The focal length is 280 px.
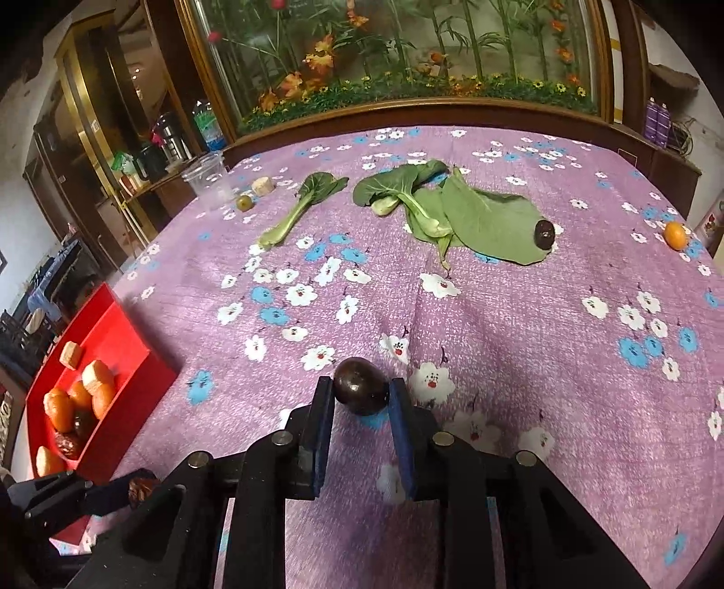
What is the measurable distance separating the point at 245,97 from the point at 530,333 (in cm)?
155.2

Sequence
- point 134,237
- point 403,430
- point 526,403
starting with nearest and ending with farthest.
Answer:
point 403,430, point 526,403, point 134,237

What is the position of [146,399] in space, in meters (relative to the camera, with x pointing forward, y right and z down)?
(0.158, -0.160, 0.066)

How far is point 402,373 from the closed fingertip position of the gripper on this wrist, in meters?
0.03

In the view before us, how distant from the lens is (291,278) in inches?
8.73

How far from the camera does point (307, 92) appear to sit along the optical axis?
0.94 meters

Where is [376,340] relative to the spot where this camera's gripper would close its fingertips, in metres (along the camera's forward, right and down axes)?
(0.029, 0.009, -0.021)

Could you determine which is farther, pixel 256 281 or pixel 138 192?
pixel 138 192

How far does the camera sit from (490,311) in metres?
0.16

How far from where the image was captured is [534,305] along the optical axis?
0.15 metres

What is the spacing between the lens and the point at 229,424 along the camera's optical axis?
0.15 metres

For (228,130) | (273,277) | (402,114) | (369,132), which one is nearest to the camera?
(273,277)

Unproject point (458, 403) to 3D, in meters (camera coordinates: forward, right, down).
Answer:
(0.129, 0.051, 0.045)

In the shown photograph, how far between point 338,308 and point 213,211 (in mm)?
353

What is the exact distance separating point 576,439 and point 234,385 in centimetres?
20.3

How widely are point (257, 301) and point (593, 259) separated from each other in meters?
0.28

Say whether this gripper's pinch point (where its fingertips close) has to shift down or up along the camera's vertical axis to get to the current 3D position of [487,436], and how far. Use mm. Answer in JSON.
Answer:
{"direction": "down", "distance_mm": 23}

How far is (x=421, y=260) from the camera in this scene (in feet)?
0.64

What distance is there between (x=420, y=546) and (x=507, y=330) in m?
0.12

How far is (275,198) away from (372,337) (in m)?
0.28

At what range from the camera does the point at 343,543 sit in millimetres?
94

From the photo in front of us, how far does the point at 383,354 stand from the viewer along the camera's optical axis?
0.15m

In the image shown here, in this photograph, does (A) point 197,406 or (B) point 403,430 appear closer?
(B) point 403,430

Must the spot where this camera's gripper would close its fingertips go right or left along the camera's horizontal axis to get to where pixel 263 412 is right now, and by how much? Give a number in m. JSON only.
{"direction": "left", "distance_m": 0.056}

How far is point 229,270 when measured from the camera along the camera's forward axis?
255 mm

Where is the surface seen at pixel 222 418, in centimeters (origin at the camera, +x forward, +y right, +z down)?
(15.0, -8.4, 6.6)
